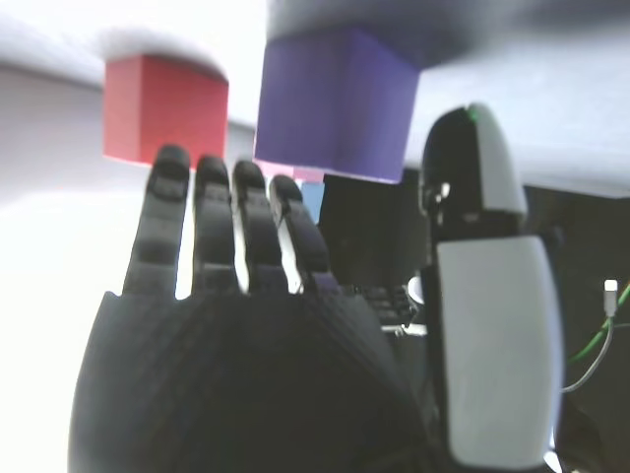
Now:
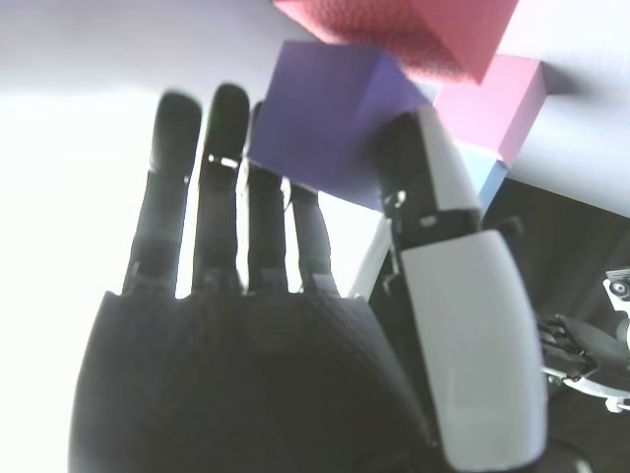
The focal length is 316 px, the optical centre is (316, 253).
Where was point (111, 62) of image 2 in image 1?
[30, 181]
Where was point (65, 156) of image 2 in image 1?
[14, 248]
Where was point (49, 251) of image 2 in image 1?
[18, 313]
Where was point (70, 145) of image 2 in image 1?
[16, 240]
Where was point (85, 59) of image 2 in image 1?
[12, 185]
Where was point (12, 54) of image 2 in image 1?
out of view
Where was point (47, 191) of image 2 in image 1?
[8, 274]
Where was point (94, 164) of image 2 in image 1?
[35, 248]
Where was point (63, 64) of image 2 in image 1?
out of view
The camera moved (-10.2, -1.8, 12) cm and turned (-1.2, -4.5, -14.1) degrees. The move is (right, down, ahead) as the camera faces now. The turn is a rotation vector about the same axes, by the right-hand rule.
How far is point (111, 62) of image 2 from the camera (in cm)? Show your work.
In image 1: (30, 181)
Lens distortion: too large to triangulate
Depth by eye ~ 19.9 cm
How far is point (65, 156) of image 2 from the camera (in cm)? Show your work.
In image 1: (14, 248)
Lens distortion: too large to triangulate
Depth by eye ~ 20.2 cm
